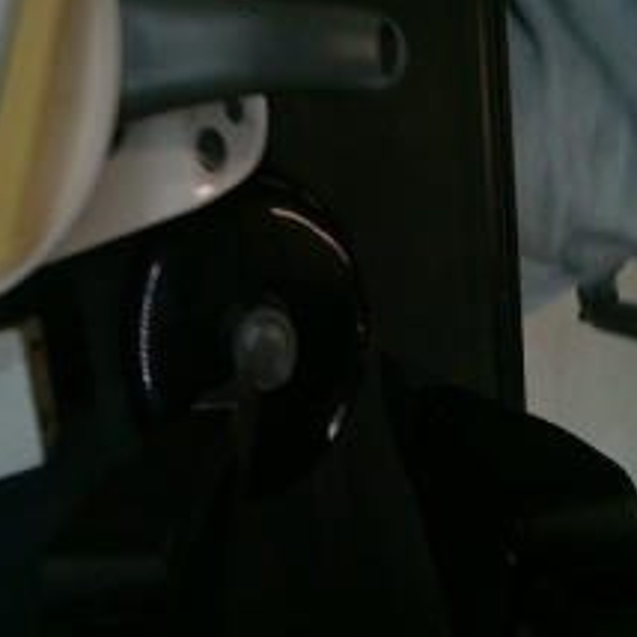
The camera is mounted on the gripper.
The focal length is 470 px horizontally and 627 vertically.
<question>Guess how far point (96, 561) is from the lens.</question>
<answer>Roughly 0.069 meters.</answer>
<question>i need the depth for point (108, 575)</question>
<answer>Roughly 0.069 meters from the viewpoint.</answer>
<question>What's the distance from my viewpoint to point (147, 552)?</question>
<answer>It's about 0.070 meters away.</answer>
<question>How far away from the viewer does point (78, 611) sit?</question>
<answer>The camera is 0.069 meters from point (78, 611).</answer>
